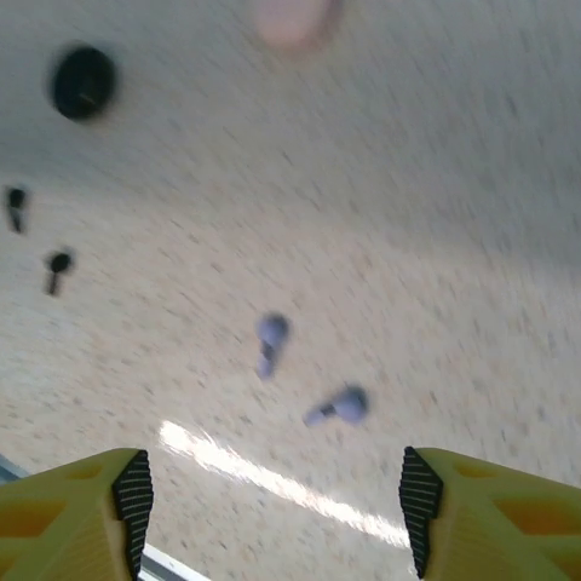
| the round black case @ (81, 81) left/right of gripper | Left |
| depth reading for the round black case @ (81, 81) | 303 mm |
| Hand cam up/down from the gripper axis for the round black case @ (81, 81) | Up |
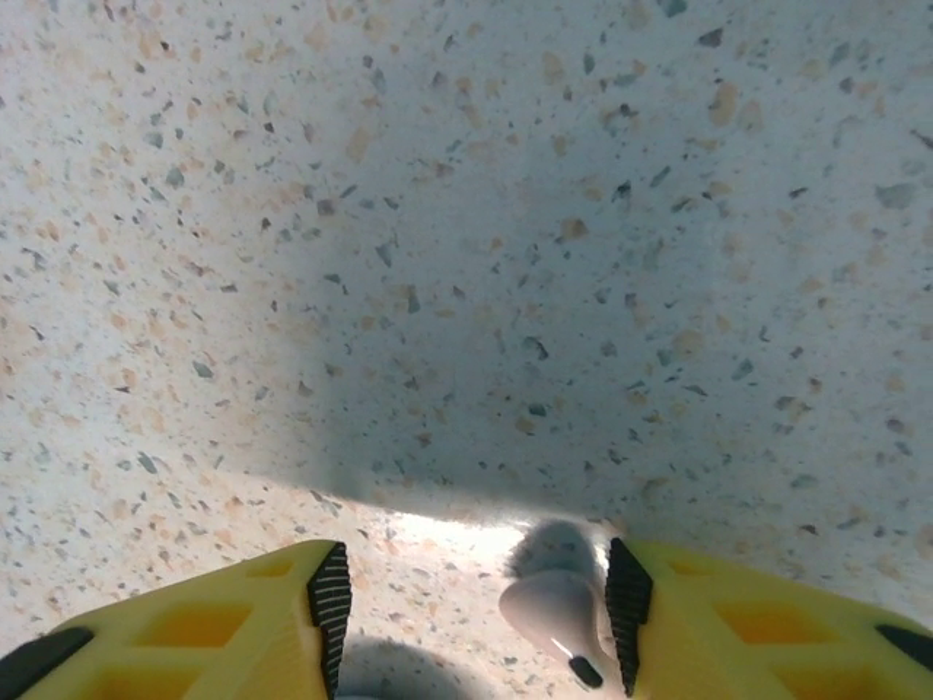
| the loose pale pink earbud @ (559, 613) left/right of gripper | Right |
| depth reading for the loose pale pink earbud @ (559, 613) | 91 mm |
